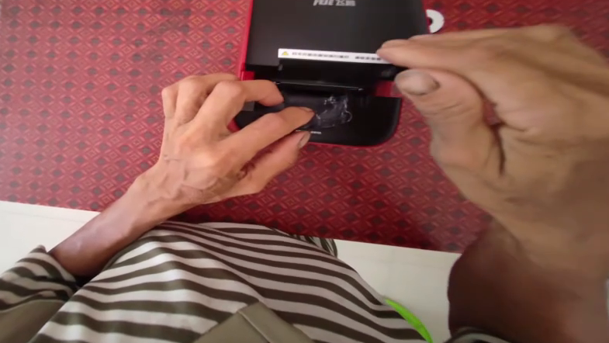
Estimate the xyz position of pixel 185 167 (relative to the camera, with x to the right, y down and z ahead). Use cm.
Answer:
(-7.2, 0.0, 15.1)

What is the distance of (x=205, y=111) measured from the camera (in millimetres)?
133

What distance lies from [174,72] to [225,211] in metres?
0.228

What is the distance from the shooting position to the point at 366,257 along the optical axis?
1343 millimetres

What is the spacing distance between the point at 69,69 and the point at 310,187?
1.145 ft

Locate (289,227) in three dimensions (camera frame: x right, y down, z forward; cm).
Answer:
(-2.1, 8.5, 33.6)

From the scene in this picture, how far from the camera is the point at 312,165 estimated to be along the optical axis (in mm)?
325

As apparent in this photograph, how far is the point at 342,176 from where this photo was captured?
1.117 ft

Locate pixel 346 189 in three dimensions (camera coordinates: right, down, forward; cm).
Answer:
(4.2, 2.5, 34.7)

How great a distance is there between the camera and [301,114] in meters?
0.173

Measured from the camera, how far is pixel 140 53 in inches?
8.68

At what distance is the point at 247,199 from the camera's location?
1.022 ft

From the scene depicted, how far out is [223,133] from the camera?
0.487 feet

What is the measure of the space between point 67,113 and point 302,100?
0.898 feet

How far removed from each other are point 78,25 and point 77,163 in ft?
0.749

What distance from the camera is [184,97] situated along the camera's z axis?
0.428 feet
